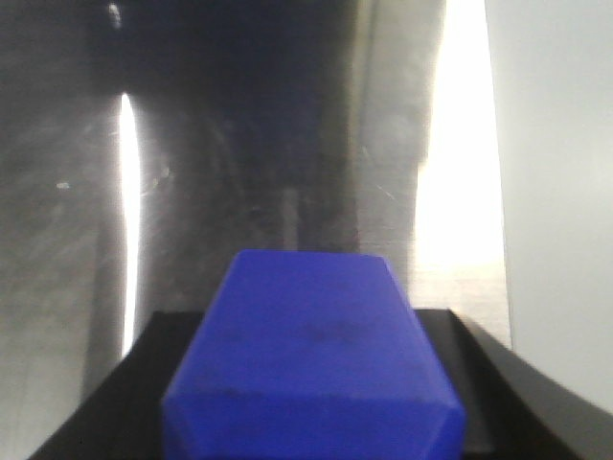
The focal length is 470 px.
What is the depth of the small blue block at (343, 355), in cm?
7.2
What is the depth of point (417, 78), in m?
0.25
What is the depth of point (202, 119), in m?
0.24
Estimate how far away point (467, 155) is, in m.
0.25
